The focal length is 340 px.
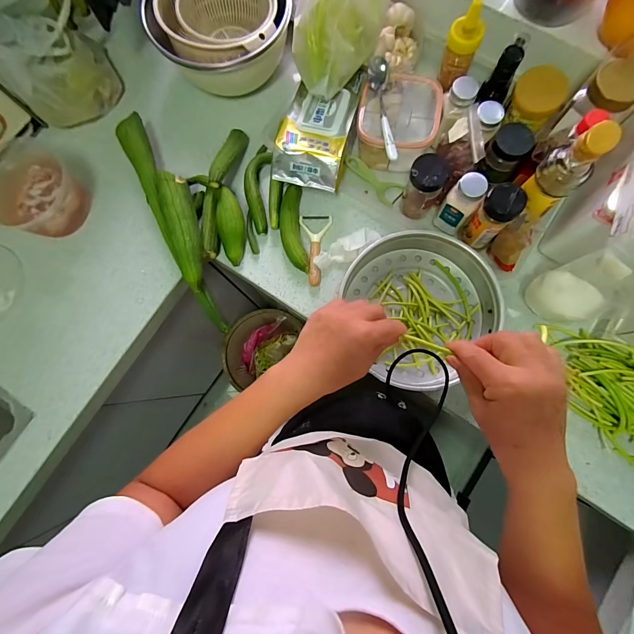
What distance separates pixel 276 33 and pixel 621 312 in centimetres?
74.6

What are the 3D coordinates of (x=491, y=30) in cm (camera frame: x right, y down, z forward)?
(31.2, -51.0, 60.9)

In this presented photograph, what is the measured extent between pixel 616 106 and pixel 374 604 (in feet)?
2.090

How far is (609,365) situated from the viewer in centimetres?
52.3

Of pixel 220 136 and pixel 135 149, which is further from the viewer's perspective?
pixel 220 136

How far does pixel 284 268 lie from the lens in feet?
2.076

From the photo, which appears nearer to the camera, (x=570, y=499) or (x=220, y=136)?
(x=570, y=499)

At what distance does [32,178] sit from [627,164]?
0.953 metres

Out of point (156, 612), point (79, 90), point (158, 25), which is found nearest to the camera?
point (156, 612)

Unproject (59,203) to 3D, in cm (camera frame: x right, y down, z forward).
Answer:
(-46.0, -20.2, 61.4)

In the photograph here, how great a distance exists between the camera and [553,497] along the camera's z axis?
0.269 m

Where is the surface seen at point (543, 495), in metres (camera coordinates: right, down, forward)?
(0.184, 0.145, 0.267)

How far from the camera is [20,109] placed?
25.65 inches

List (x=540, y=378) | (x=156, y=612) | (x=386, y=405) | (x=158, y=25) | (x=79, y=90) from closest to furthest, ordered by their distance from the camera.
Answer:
(x=156, y=612), (x=540, y=378), (x=386, y=405), (x=158, y=25), (x=79, y=90)

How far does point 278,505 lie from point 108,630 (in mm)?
101

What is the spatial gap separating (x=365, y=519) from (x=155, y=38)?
78.6cm

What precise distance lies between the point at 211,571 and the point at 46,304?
0.678 meters

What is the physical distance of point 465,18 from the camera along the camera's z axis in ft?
1.684

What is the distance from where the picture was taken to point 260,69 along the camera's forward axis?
0.670 metres

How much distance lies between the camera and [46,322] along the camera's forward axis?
65.8 centimetres

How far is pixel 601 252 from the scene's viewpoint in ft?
1.421

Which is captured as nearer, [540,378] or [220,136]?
[540,378]

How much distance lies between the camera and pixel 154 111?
701 mm
